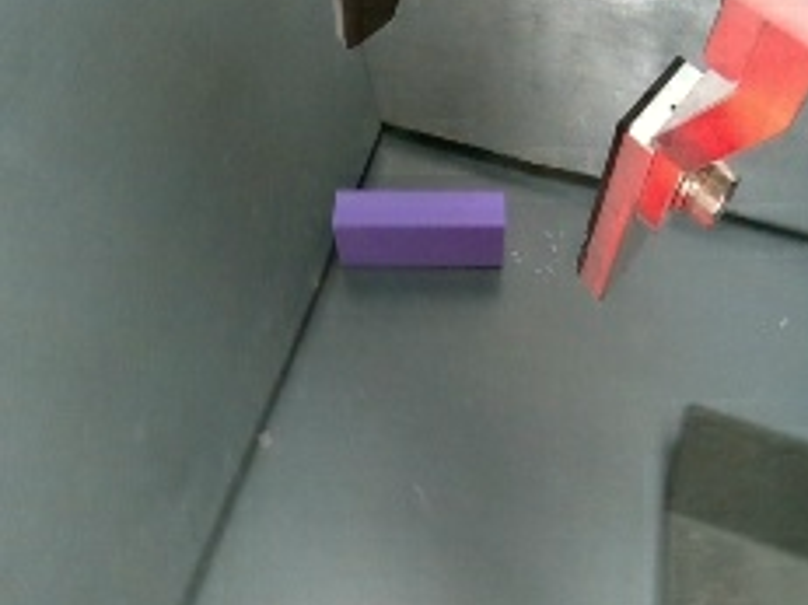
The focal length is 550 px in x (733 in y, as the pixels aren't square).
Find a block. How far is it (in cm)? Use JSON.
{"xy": [376, 229], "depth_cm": 31.8}
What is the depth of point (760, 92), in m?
0.095
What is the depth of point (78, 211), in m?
0.245
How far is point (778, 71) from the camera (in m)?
0.091
